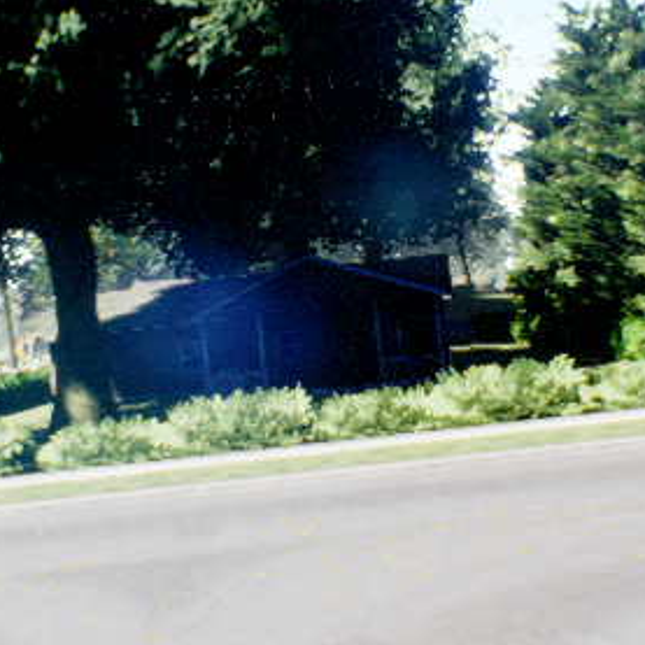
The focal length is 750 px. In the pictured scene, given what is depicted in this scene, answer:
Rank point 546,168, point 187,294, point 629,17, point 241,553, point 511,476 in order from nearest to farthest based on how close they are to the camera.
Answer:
1. point 241,553
2. point 511,476
3. point 187,294
4. point 546,168
5. point 629,17

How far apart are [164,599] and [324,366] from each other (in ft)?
88.3

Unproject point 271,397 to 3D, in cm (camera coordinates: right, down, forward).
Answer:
(-131, 182, 1941)

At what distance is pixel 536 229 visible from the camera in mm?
44856

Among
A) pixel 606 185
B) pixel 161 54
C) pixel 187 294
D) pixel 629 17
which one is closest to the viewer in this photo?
pixel 161 54

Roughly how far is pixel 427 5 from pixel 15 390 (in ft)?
95.2

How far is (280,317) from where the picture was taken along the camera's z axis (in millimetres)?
36777

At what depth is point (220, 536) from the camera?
12.2 metres

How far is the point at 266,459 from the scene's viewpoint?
17708 millimetres

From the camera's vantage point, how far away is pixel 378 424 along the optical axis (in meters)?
19.4

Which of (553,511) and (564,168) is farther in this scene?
(564,168)

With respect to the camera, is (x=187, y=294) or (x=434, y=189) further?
(x=434, y=189)

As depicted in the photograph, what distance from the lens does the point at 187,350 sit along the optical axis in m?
48.2

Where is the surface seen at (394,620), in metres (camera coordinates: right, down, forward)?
(0.77, 3.13, 8.29)

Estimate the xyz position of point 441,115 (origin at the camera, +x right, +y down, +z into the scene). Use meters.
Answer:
(7.51, -13.23, 46.01)

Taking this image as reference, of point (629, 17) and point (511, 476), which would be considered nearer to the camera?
point (511, 476)

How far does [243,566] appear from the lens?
1059 centimetres

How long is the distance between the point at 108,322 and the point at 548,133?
27935mm

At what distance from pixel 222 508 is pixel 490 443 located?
623 centimetres

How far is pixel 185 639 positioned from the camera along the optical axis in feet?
27.6

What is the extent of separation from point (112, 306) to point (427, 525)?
106 feet

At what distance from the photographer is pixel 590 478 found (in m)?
13.3

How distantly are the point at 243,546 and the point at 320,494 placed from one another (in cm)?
294
